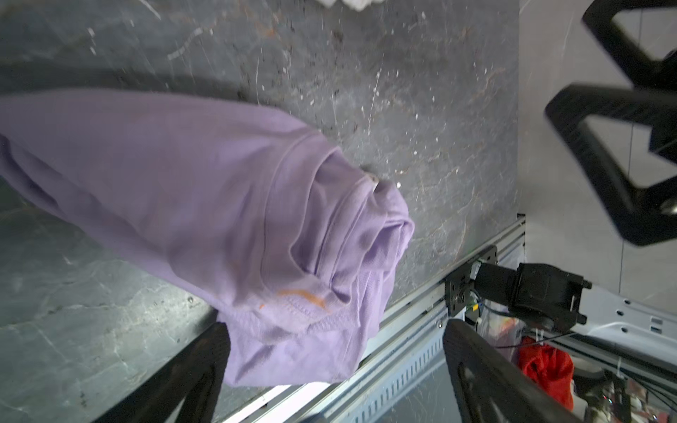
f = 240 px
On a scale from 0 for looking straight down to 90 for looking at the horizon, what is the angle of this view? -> 37°
